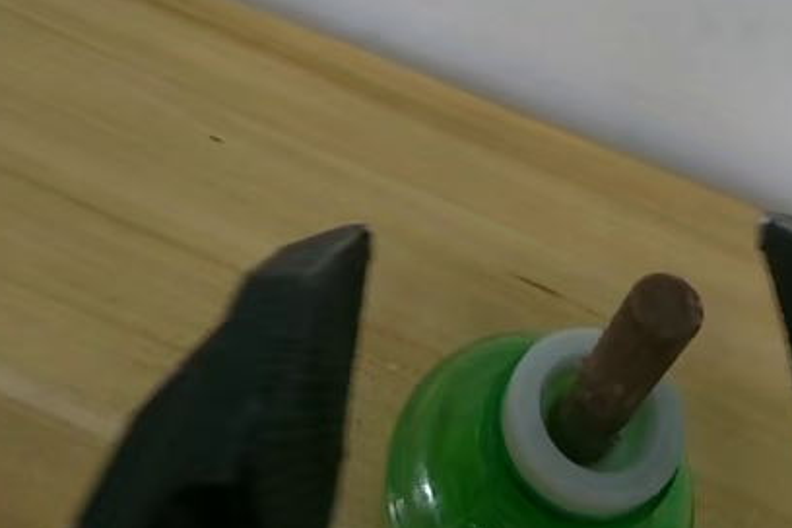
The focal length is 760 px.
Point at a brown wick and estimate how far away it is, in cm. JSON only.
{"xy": [631, 334], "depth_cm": 8.0}
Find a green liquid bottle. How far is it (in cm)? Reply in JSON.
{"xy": [544, 497], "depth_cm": 8.7}
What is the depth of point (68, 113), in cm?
16.7
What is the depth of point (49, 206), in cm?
14.7
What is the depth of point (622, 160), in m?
0.200
